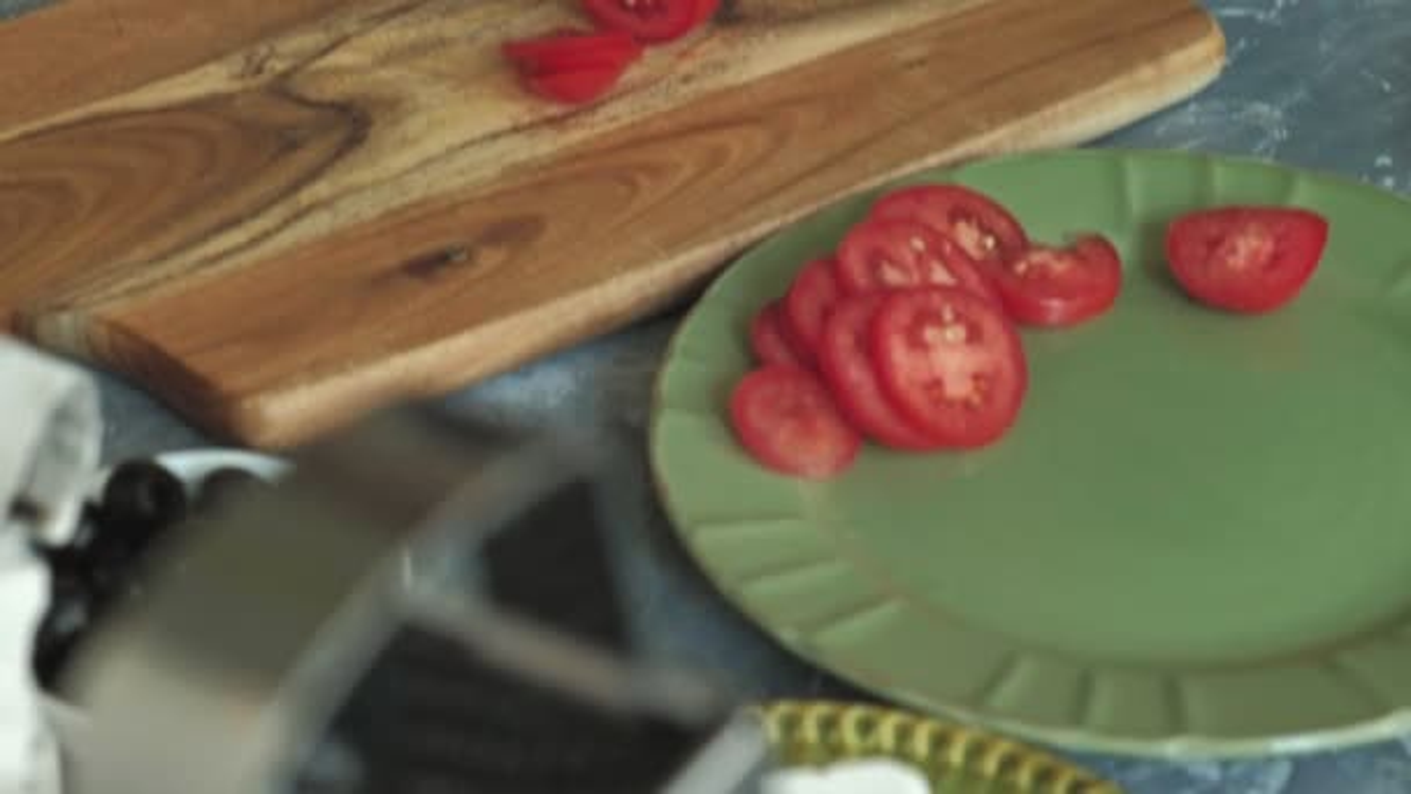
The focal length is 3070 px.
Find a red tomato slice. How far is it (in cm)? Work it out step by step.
Location: (906, 258)
Edges: (838, 249), (987, 282)
Size in pixels = √((987 − 838)² + (282 − 249)²) = 153 px
Actual size ≈ 4.6 cm
Distance = focal length × actual size / size in pixels = 3070 × 4.6 / 153 = 92.3 cm
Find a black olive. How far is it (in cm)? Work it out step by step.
Location: (135, 509)
Edges: (98, 556), (165, 470)
Size in pixels = √((165 − 98)² + (556 − 470)²) = 109 px
Actual size ≈ 2.8 cm
Distance = focal length × actual size / size in pixels = 3070 × 2.8 / 109 = 78.9 cm
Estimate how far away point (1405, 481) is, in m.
0.892
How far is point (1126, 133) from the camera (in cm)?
108.7
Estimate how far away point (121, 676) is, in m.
0.570
